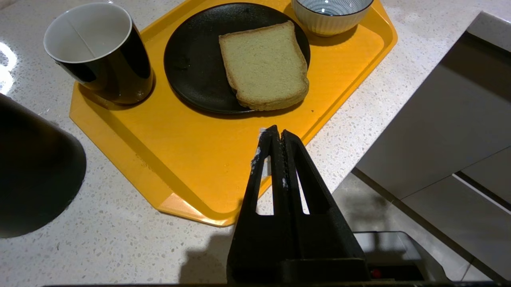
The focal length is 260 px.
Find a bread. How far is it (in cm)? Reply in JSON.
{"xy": [263, 65], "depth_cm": 34.7}
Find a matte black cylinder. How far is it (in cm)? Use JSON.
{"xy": [32, 167], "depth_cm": 25.1}
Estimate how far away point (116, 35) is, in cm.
31.3
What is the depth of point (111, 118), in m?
0.34
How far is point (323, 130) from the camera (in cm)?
33.4
